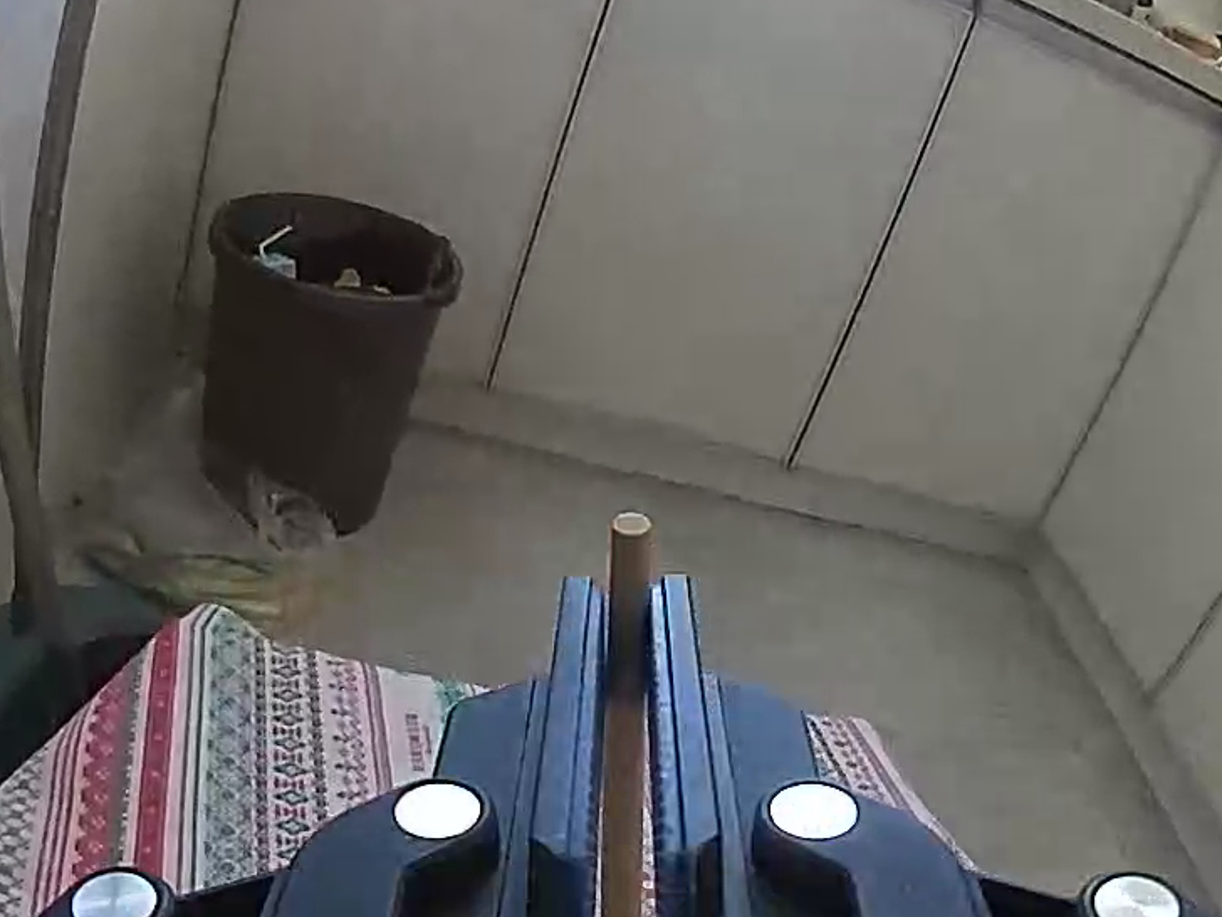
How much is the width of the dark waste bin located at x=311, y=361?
Something like 21.0 cm.

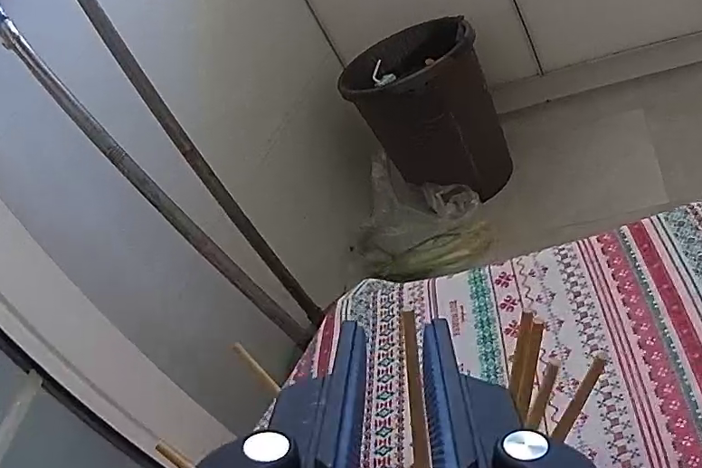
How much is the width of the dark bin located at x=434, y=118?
Something like 21.5 cm.

